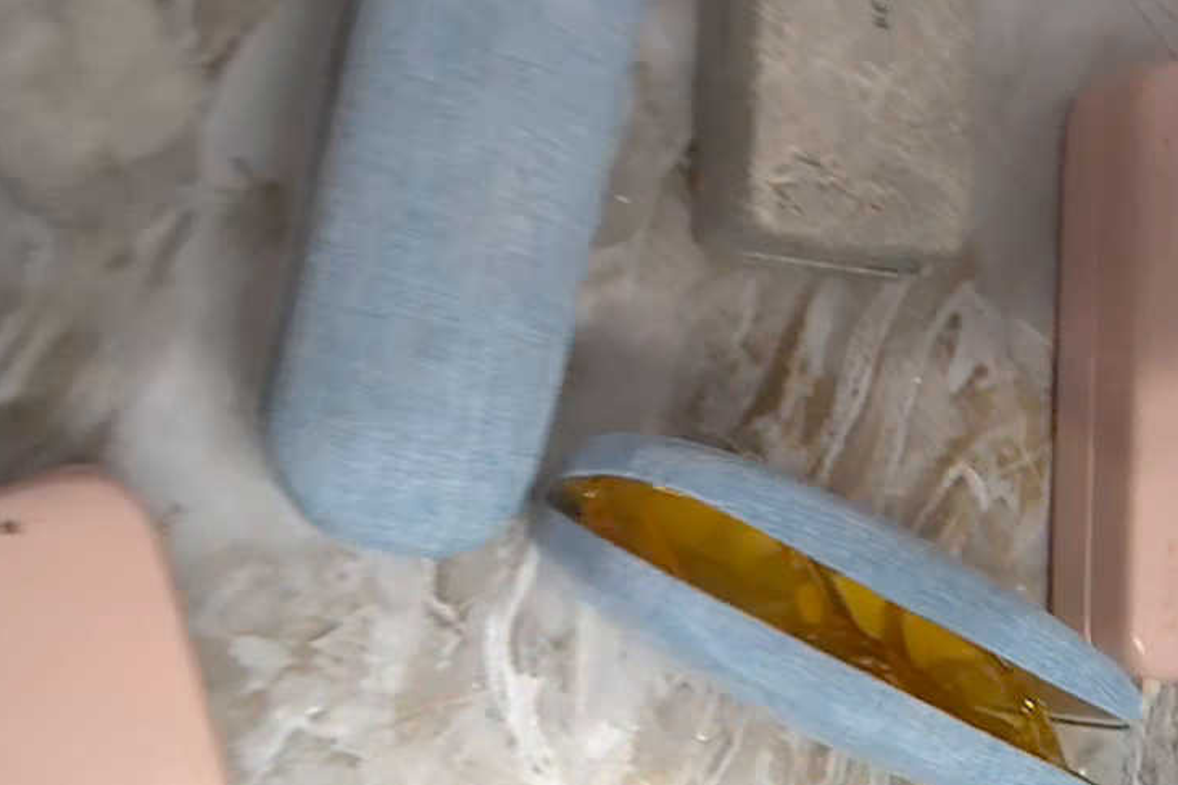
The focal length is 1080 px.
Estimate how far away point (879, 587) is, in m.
0.223
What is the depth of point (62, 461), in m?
0.226
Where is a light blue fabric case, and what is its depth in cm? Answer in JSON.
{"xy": [489, 63], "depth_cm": 21.9}
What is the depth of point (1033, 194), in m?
0.316
